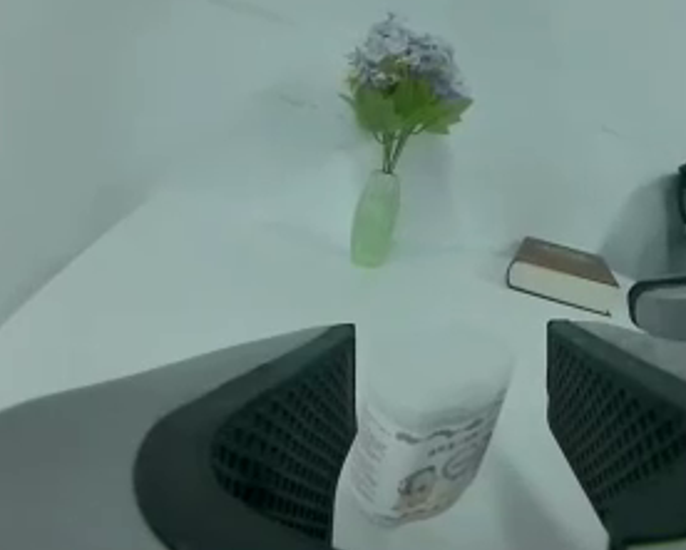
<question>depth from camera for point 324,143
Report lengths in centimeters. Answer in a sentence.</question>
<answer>The distance between the lens and point 324,143 is 57.8 cm.</answer>
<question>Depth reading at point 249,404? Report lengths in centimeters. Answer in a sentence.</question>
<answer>Relative to the camera, point 249,404 sits at a depth of 7.4 cm.</answer>
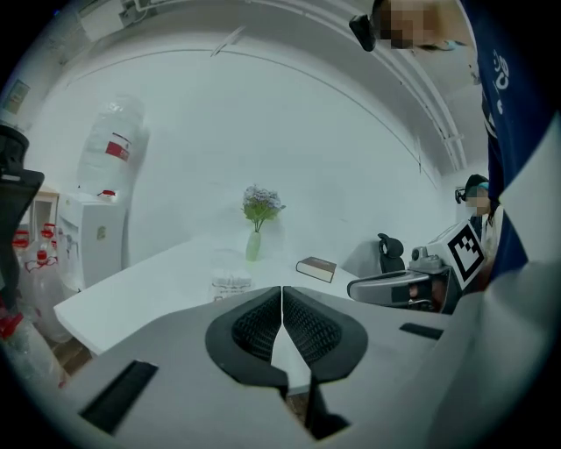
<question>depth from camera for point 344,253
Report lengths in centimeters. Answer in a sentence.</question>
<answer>The distance between the lens and point 344,253 is 87.7 cm.</answer>
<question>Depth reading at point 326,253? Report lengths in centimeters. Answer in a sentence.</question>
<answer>Relative to the camera, point 326,253 sits at a depth of 83.2 cm.</answer>
